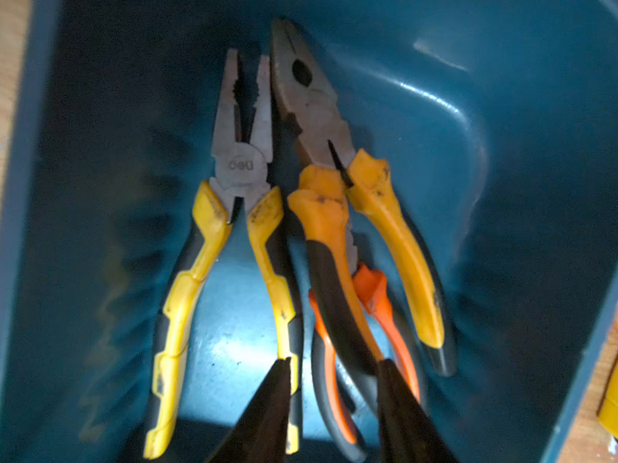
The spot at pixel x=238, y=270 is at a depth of 134 mm.
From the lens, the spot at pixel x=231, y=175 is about 110 mm away.
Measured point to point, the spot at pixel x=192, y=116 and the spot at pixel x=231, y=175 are 29 mm apart.
